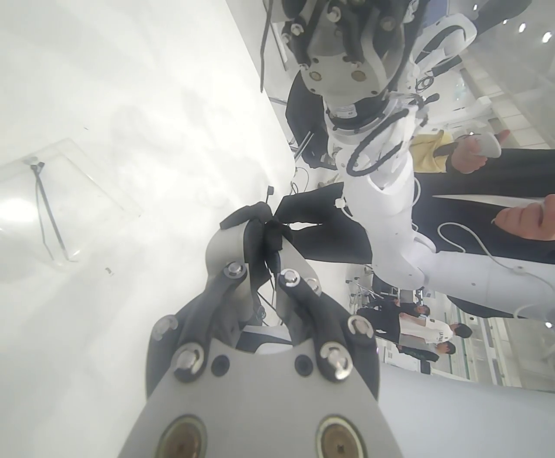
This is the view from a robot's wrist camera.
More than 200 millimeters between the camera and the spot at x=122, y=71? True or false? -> true
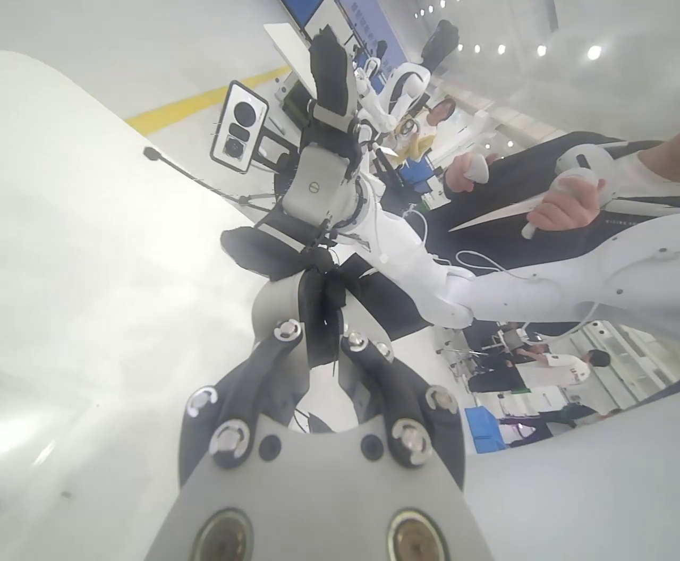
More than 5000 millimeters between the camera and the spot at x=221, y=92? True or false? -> false
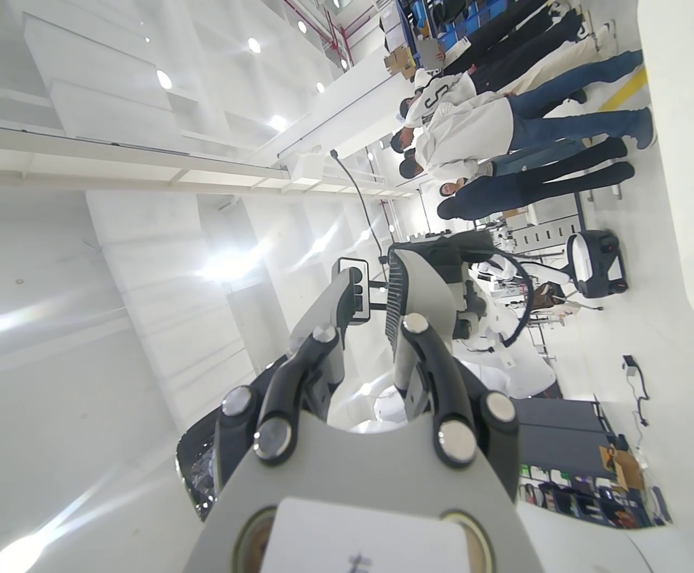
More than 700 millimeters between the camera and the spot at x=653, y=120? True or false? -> true
